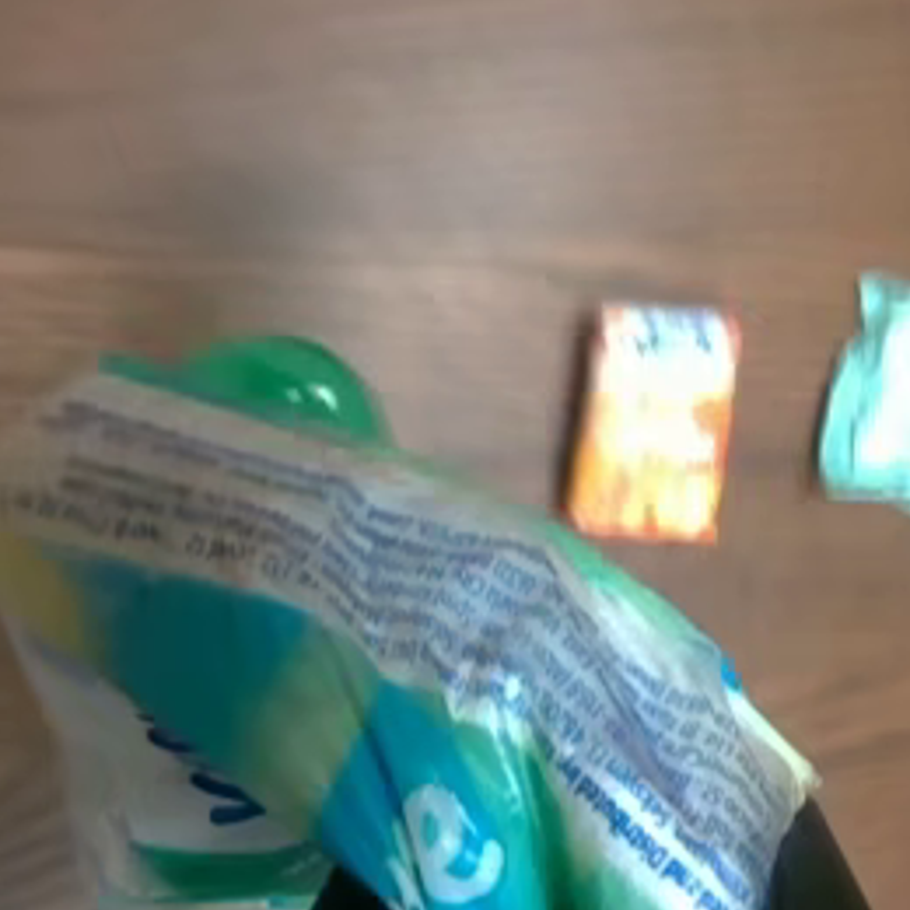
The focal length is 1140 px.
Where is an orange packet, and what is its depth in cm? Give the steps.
Pixel: (666, 344)
Opposite edges: (638, 537), (672, 305)
Apparent size = √((672 − 638)² + (537 − 305)²) = 234 px
Physical size ≈ 7.8 cm
Depth = focal length × physical size / apparent size = 1140 × 7.8 / 234 = 38.0 cm
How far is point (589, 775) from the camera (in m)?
0.07
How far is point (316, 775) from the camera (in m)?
0.08
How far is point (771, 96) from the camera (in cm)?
40.8
